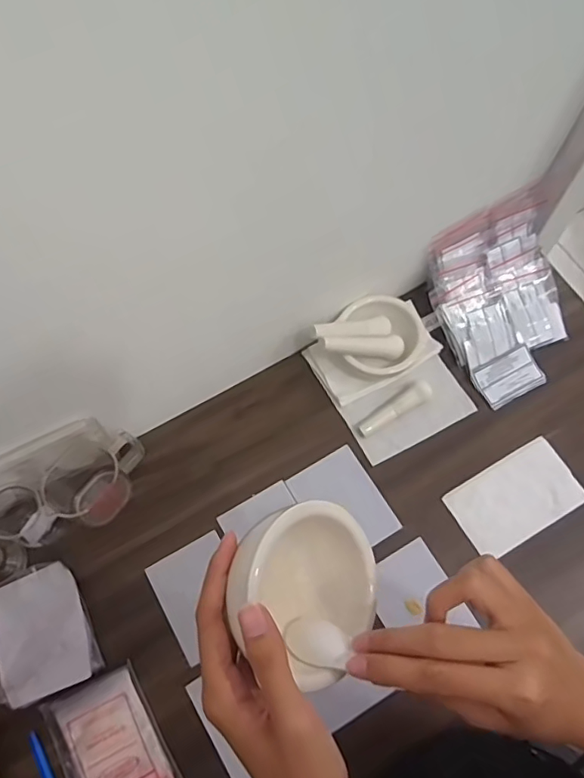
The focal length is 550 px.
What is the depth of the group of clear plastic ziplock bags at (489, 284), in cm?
64.4
